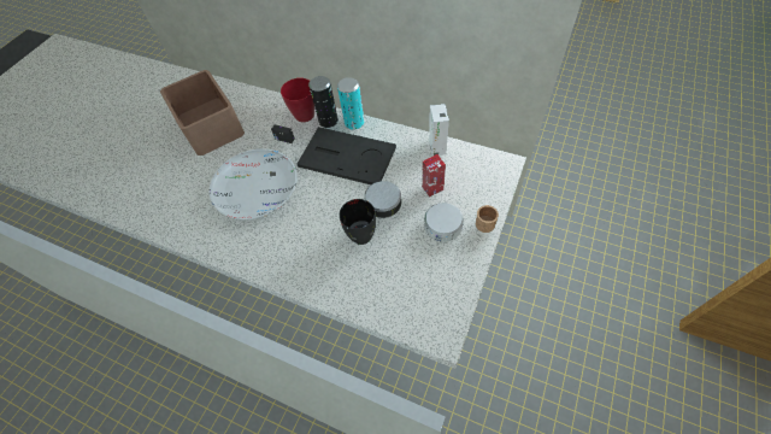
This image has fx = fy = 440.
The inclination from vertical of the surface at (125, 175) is 90°.
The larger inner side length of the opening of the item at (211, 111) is 17.0cm.
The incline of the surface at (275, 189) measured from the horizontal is 0°.
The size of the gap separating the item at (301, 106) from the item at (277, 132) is 4.9cm.
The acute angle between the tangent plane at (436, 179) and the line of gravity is 0°.
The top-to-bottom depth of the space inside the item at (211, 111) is 9.1cm.
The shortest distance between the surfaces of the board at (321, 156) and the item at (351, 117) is 2.2cm.
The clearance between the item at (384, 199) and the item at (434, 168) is 5.9cm.
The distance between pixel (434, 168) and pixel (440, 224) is 12.3cm.
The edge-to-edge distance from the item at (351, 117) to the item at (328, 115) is 1.8cm.
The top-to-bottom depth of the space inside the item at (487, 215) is 3.5cm.
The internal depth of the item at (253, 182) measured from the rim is 1.8cm.
